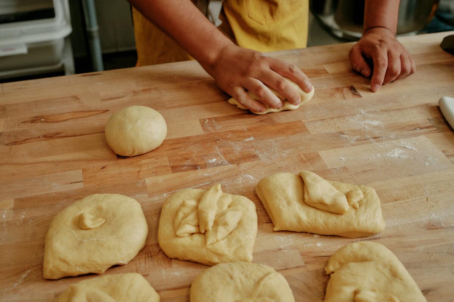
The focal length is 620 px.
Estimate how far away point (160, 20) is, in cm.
114.1
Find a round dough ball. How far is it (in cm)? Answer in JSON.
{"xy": [94, 235], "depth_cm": 87.3}
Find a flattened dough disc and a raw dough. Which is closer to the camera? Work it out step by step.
Flattened dough disc: at (286, 103), depth ≈ 110.3 cm
Raw dough: at (320, 205), depth ≈ 91.3 cm
Comparison: 91.3 < 110.3
Answer: raw dough
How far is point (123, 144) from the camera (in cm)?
99.1
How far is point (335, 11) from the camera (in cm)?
157.0
